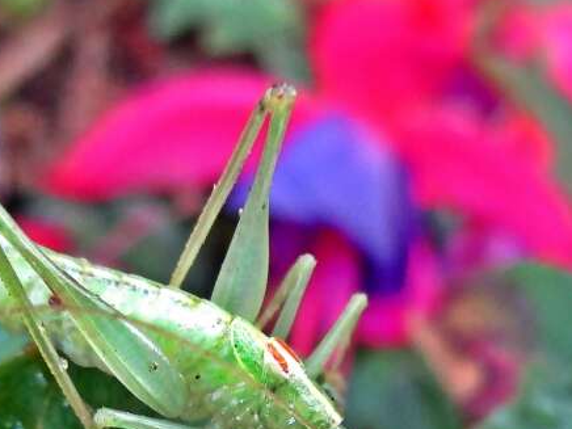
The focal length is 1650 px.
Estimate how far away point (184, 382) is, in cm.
6.0
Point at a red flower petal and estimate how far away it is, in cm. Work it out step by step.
Location: (164, 135)
Opposite edges: (43, 185), (308, 99)
Span in pixels = √((308 − 43)² + (185 − 99)²) = 279 px
Real span ≈ 1.3 cm
Depth = focal length × real span / span in pixels = 1650 × 1.3 / 279 = 7.7 cm
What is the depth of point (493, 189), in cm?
7.3
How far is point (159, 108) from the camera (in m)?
0.07
